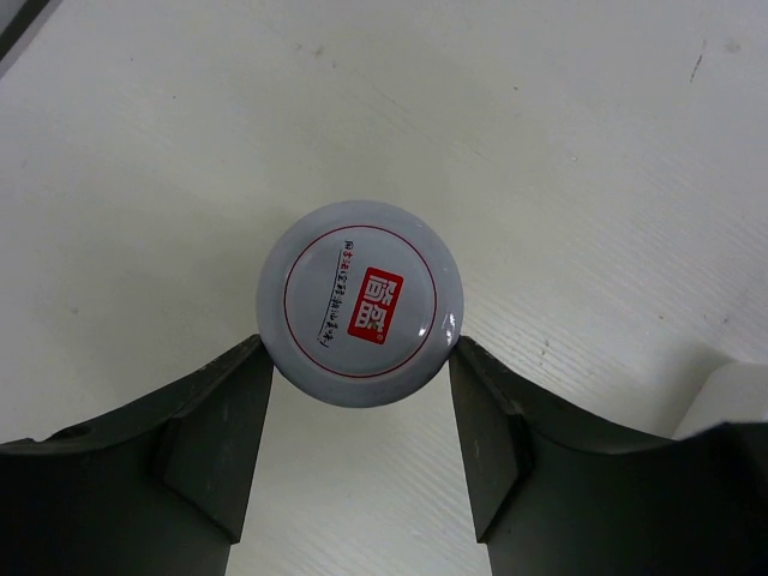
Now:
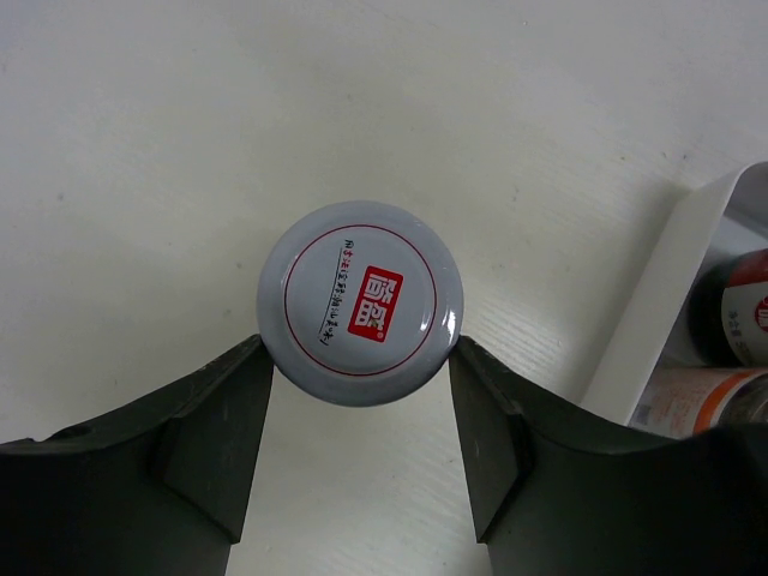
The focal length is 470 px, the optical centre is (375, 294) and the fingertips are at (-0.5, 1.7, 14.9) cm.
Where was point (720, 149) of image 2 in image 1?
[765, 315]
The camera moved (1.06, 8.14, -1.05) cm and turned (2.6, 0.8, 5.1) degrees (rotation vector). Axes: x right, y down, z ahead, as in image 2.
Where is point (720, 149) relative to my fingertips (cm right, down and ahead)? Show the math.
In image 1: (765, 315)
Lens distortion: small
Without the rotation = (765, 315) rotated by (-2.6, -0.8, -5.1) degrees = (756, 302)
Shift in y = 302 - 149 = 153 px
Pixels from centre = 302 - 294 = 8 px
Depth = (focal length * move down - pixels from centre * move ahead) / shift = (470 * 8.14 - 8 * (-1.05)) / 153 = (3825.8 - (-8.4)) / 153 = 3834.2 / 153 = 25.1 cm
Right of the camera ≈ 18.7 cm
Down from the camera ≈ -7.9 cm
Offset = (right, down, depth) - fingertips = (18.7, -7.9, 25.1) - (-0.5, 1.7, 14.9) = (19.2, -9.6, 10.2) cm
Is that point where the fingertips would close? no
